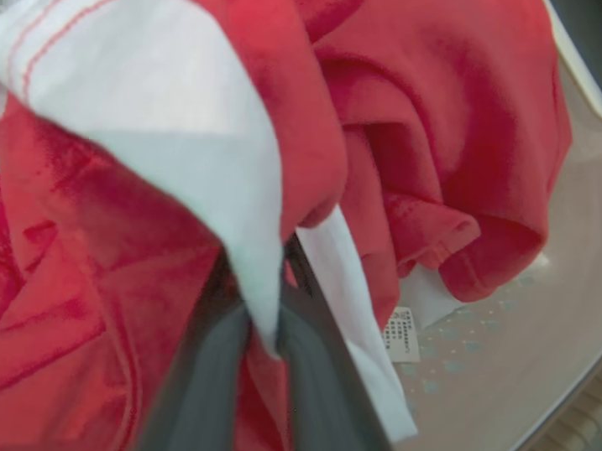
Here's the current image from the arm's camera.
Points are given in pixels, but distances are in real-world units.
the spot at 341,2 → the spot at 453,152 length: 2.3 inches
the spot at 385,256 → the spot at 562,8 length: 4.4 inches
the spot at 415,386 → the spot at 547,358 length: 2.1 inches
